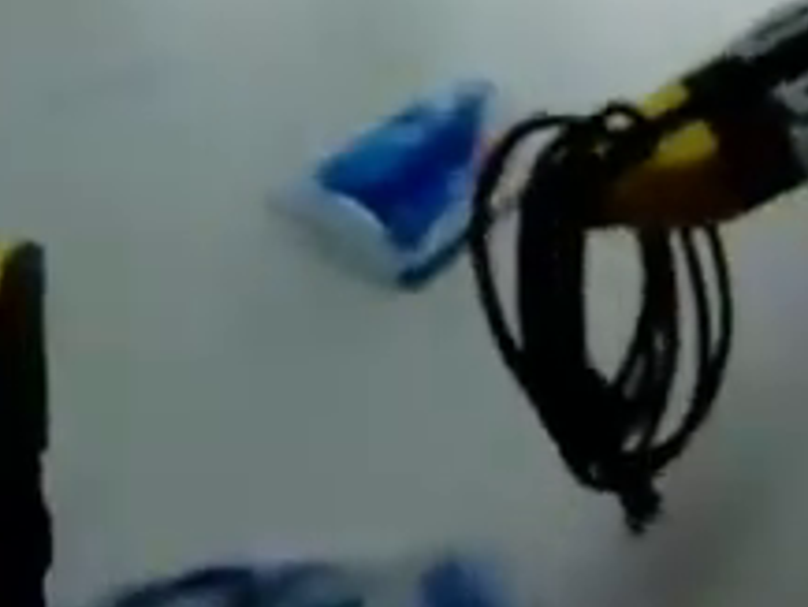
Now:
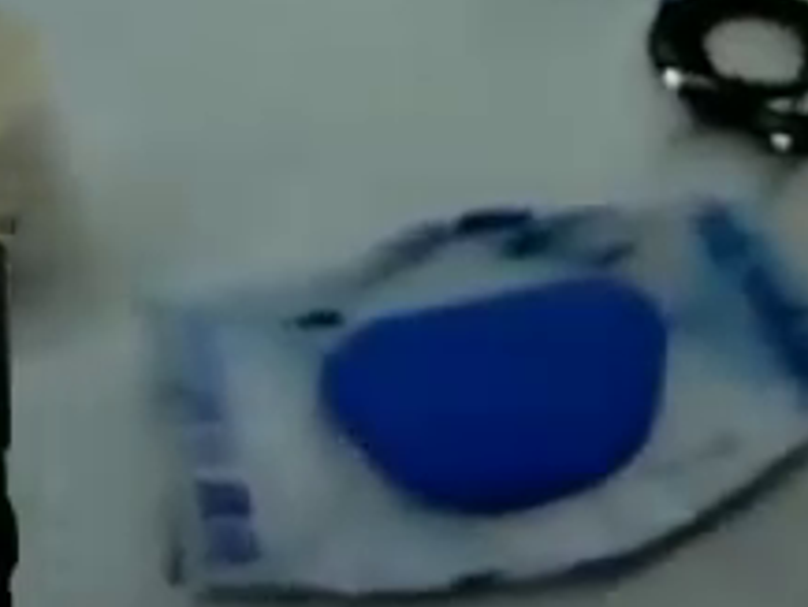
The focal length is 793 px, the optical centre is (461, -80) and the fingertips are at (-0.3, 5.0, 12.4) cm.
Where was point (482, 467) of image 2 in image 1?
out of view
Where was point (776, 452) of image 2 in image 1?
out of view
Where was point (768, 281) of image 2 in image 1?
out of view
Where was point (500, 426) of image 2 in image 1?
out of view
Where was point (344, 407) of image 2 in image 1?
out of view
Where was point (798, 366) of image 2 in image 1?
out of view
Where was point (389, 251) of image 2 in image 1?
[113, 602]
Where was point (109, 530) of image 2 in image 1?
out of view
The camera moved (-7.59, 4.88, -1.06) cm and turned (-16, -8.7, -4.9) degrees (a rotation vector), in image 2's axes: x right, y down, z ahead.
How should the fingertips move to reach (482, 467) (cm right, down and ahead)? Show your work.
Match in image 1: out of view, so can't triangulate
Depth: about 18.4 cm
Right of the camera: about 0.6 cm
Down from the camera: about 15.4 cm
Offset = (right, down, depth) - fingertips = (0.6, 15.4, 18.4) - (-0.3, 5.0, 12.4) = (0.9, 10.4, 6.0) cm
Is that point where the fingertips would close? no
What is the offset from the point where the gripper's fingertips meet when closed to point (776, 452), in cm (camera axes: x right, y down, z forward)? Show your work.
Match in image 1: out of view, so can't triangulate
Depth: about 18.1 cm
Right of the camera: about 9.3 cm
Down from the camera: about 15.7 cm
Offset = (right, down, depth) - fingertips = (9.3, 15.7, 18.1) - (-0.3, 5.0, 12.4) = (9.6, 10.7, 5.7) cm
Is that point where the fingertips would close? no
